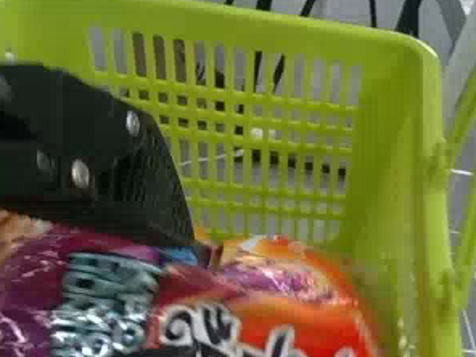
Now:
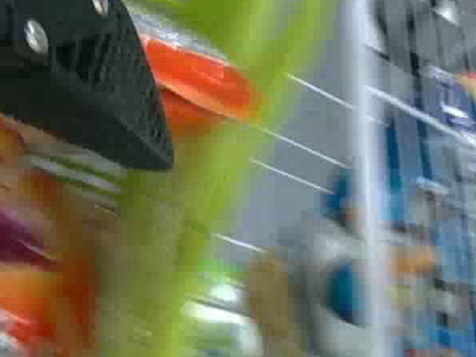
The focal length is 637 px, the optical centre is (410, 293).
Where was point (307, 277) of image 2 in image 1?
out of view
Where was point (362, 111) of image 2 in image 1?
out of view
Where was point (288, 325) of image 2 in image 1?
out of view
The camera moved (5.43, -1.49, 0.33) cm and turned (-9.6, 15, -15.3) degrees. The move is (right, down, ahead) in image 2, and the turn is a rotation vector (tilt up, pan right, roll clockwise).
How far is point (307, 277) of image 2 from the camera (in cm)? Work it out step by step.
In image 1: out of view, so can't triangulate
Estimated depth ≈ 49.5 cm
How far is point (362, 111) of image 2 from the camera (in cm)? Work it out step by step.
In image 1: out of view, so can't triangulate
Estimated depth ≈ 30.9 cm
